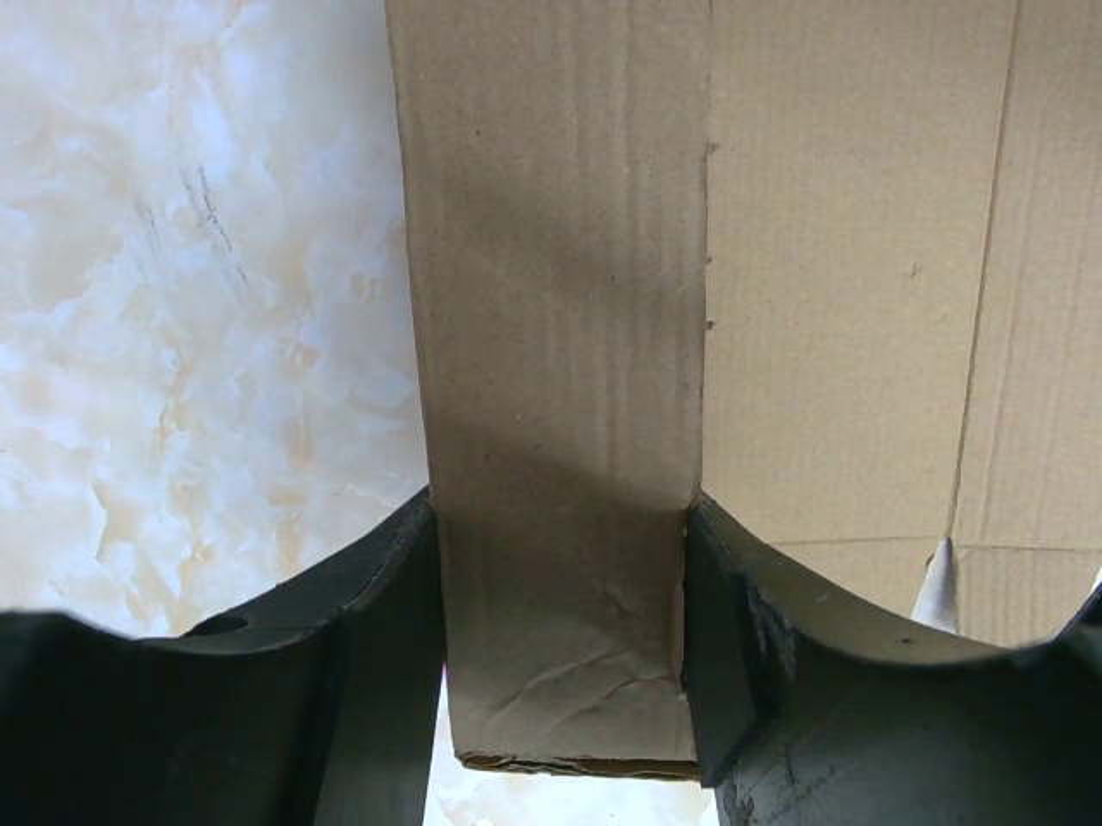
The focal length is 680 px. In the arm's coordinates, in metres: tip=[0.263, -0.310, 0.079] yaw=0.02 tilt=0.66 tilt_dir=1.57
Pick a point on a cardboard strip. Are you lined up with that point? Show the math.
Cardboard strip: at (553, 116)
Where the gripper would land, going straight down: (564, 500)
Error right in the picture ≈ -0.002 m
Error up in the picture ≈ 0.073 m
Picture right, in the arm's axes = (cos(yaw), sin(yaw)) = (cos(0.02), sin(0.02)) = (1.000, 0.020)
Picture up, in the arm's axes = (-sin(yaw), cos(yaw)) = (-0.020, 1.000)
Move = error right · picture right + error up · picture up = -0.002 · (1.000, 0.020) + 0.073 · (-0.020, 1.000) = (-0.003, 0.073) m
New position = tip + move = (0.263, -0.310) + (-0.003, 0.073) = (0.260, -0.237) m
Length of the move = √((-0.003)² + 0.073²) = 0.073 m
Lined up (within 0.02 m)? 0.073 ≥ 0.02, so no
